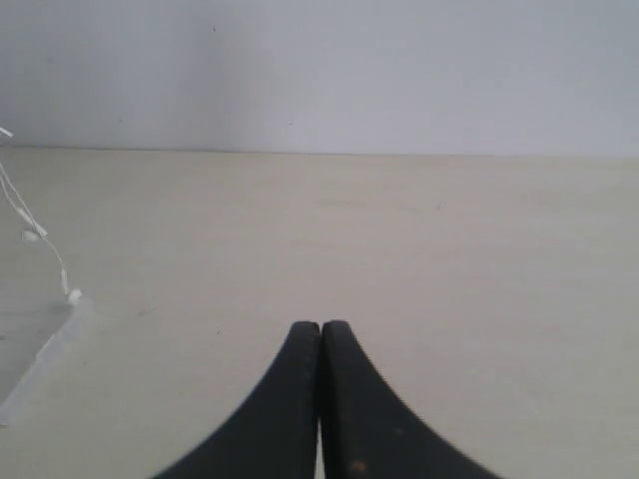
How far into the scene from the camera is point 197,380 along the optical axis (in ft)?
1.200

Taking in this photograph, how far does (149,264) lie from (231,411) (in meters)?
0.202

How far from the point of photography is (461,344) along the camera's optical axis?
391 mm

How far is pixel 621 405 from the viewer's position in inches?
13.44

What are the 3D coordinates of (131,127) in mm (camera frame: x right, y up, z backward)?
(-275, 138, -728)

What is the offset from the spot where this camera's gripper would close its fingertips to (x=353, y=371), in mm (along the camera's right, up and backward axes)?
(5, 6, 29)

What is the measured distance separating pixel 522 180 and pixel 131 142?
21.83 inches

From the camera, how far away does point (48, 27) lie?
0.665 metres

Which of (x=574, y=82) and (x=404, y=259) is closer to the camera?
(x=404, y=259)

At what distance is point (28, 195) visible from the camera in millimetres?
615

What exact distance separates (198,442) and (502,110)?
1.769ft

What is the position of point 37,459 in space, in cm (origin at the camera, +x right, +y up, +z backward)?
(-17.8, -15.1, -31.4)

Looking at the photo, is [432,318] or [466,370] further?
[432,318]

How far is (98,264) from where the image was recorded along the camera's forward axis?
0.490 metres

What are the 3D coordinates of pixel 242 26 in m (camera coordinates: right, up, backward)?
(-0.097, 0.249, -0.633)

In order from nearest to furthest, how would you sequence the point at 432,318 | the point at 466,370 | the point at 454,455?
the point at 454,455
the point at 466,370
the point at 432,318

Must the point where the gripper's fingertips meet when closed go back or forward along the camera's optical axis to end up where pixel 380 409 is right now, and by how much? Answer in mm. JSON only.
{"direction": "back", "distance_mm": 41}

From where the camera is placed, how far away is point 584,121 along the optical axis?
0.643 m

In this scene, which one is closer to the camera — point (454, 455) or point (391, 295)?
point (454, 455)

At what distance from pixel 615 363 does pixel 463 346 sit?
0.110 m

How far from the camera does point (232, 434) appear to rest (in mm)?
71

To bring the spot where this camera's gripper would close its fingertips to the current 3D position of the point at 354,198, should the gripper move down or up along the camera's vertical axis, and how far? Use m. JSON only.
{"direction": "up", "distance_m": 0.062}

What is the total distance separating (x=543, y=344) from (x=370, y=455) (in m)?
0.372

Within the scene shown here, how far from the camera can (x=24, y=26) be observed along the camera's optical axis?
2.192ft

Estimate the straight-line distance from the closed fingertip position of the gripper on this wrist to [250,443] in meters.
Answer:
0.053

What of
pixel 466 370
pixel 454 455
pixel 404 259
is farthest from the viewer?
pixel 404 259

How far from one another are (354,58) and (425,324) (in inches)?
14.72
